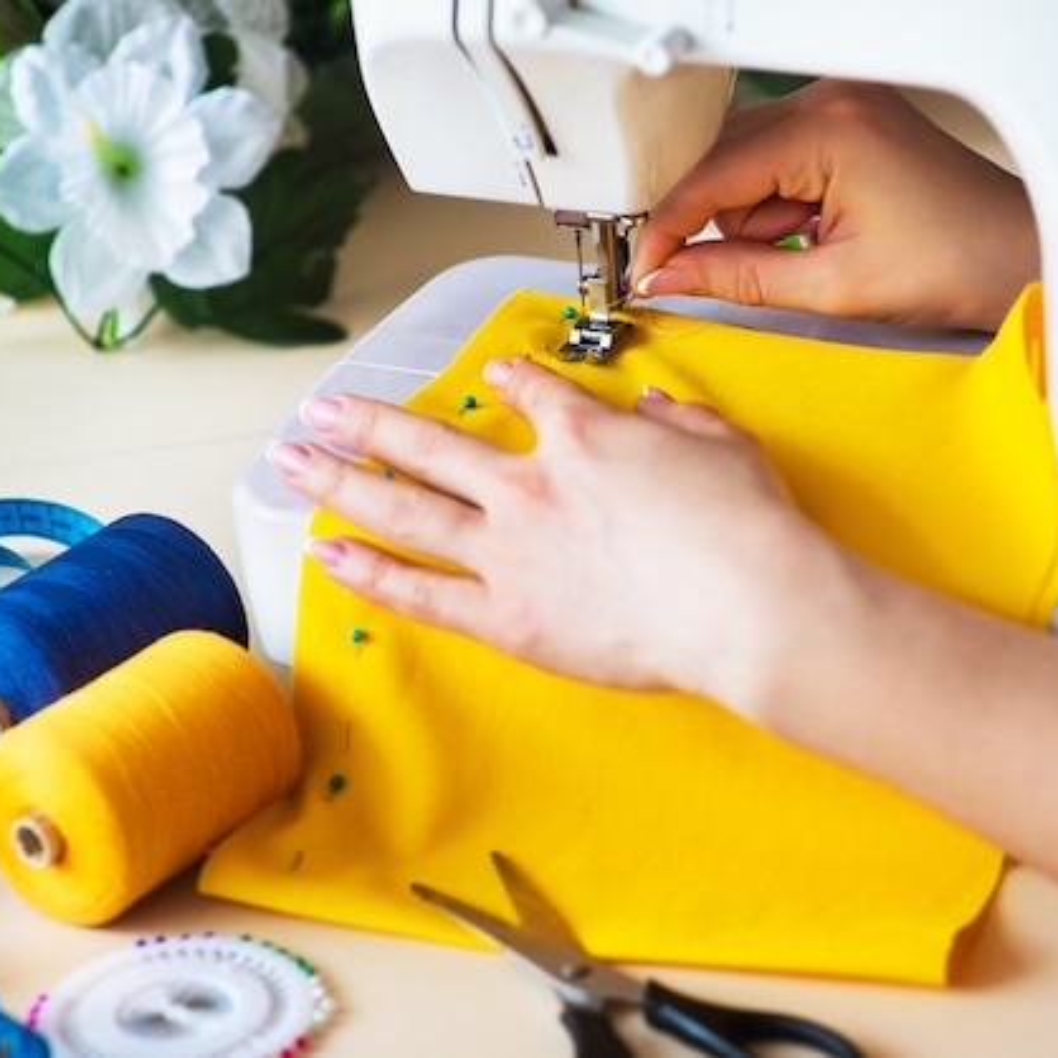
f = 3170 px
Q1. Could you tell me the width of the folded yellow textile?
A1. 25 cm.

